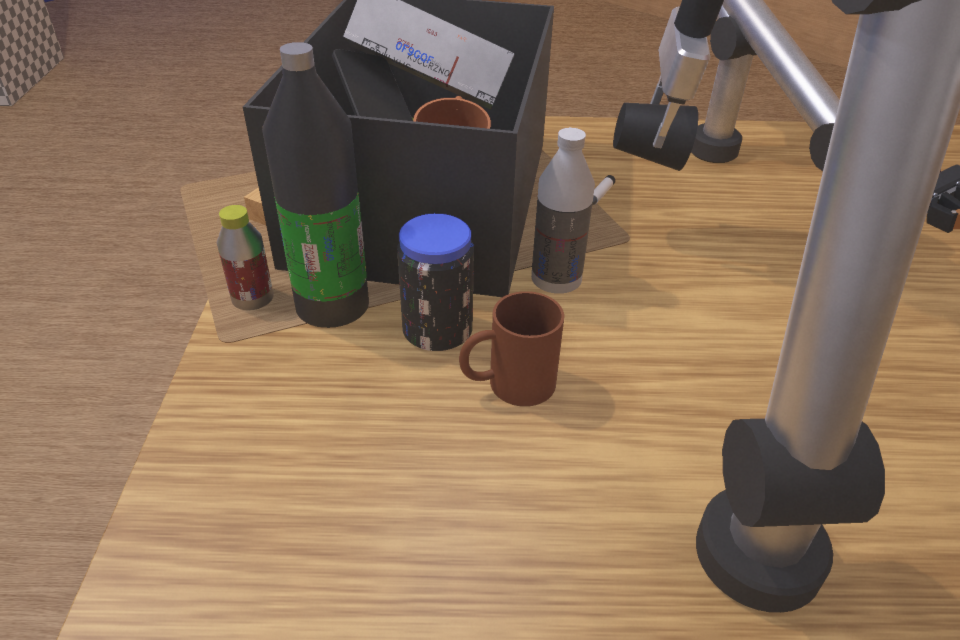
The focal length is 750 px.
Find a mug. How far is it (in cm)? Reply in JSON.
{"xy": [518, 355], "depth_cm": 74.3}
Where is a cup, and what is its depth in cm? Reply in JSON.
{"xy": [645, 128], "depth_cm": 90.6}
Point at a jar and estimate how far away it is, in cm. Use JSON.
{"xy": [436, 281], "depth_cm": 77.8}
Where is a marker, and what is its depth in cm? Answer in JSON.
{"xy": [603, 188], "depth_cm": 109.4}
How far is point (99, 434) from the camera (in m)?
1.587
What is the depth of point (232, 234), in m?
0.836
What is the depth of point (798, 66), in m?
0.981
